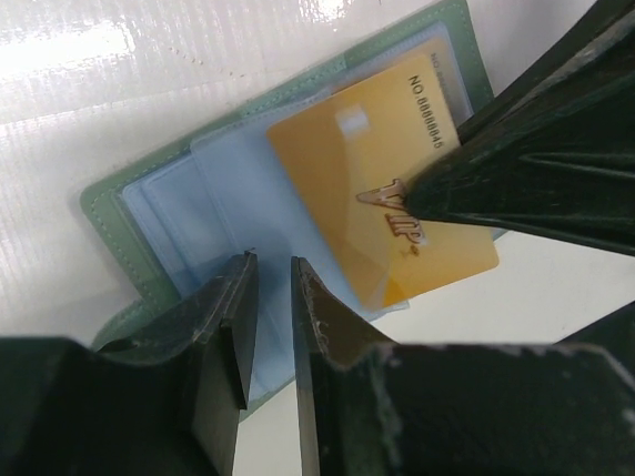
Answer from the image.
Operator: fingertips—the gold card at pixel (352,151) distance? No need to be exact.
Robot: 5 centimetres.
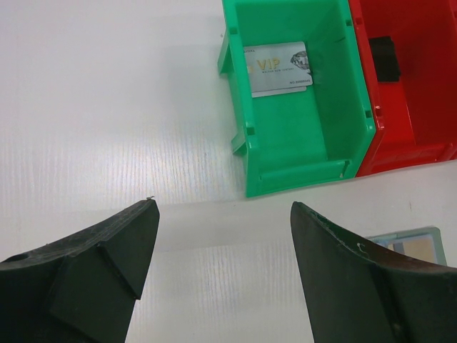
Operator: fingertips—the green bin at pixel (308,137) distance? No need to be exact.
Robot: 21 centimetres.
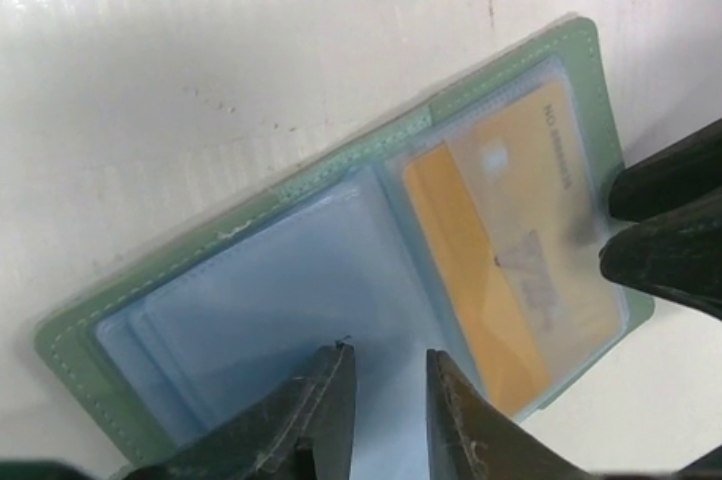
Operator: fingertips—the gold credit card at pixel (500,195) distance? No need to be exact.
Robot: 6 centimetres.
